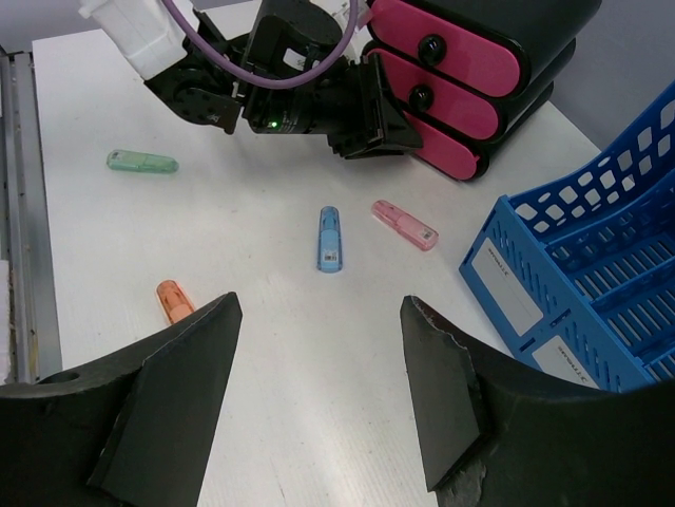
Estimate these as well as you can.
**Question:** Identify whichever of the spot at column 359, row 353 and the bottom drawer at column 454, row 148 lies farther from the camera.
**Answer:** the bottom drawer at column 454, row 148

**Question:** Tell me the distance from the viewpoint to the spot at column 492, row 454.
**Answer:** 6.8 cm

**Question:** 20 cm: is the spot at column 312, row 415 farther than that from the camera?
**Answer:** yep

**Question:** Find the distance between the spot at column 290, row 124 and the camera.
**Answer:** 40.3 cm

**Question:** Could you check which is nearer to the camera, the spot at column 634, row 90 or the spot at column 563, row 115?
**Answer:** the spot at column 634, row 90

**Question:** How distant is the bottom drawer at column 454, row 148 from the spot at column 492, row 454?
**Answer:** 46.3 cm

